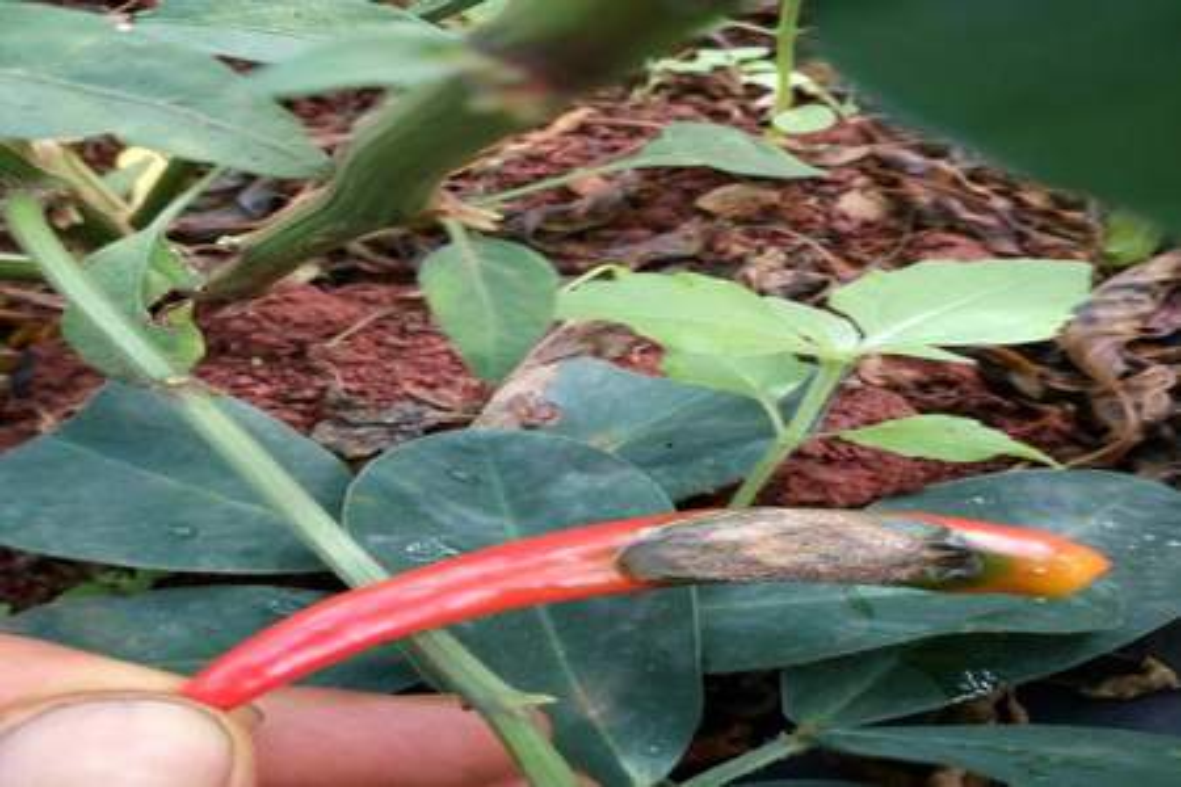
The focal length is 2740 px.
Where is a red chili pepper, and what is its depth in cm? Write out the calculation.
Position in the image: (639, 573)
Edge pixels: (182, 691), (1087, 549)
Size in pixels = √((1087 − 182)² + (691 − 549)²) = 916 px
Actual size ≈ 9.0 cm
Distance = focal length × actual size ÷ size in pixels = 2740 × 9.0 ÷ 916 = 26.9 cm
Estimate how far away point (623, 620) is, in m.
0.30
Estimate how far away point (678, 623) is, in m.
0.30
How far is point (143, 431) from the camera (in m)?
0.33
